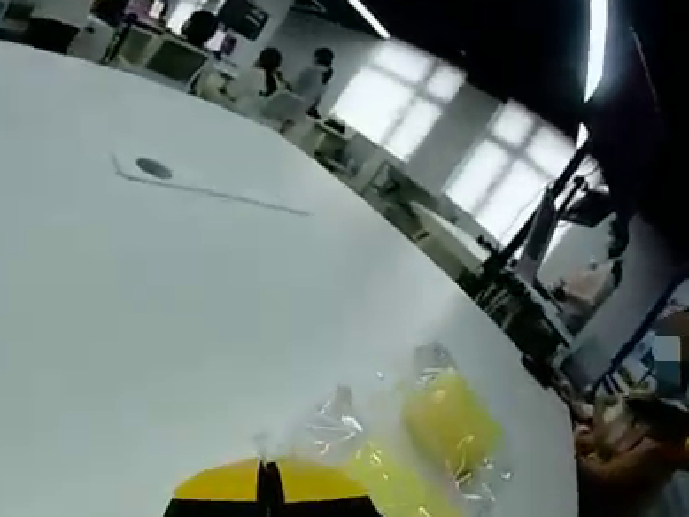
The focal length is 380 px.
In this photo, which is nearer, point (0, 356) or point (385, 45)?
point (0, 356)

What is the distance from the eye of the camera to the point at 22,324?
0.12 metres

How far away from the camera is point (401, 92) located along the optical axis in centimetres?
513.7

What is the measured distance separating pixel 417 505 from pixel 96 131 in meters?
0.44

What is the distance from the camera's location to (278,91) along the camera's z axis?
2.61 m

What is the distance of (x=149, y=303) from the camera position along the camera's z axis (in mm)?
191

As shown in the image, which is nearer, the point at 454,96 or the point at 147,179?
the point at 147,179

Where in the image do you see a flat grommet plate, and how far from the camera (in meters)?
(158, 170), 0.345 meters

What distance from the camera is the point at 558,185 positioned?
0.98m

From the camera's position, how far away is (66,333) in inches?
5.29

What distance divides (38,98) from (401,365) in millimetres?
510

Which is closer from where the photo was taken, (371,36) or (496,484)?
(496,484)

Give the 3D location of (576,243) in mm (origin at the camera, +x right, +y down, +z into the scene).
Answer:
(2885, -233, 3972)

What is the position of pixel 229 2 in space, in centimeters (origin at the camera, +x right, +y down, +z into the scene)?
(-91.1, -239.5, 276.0)

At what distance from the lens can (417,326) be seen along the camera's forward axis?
0.44 metres

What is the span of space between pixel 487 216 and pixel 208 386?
4902 mm

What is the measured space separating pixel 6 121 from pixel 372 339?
416mm

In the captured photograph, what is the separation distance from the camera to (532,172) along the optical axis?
4399 mm
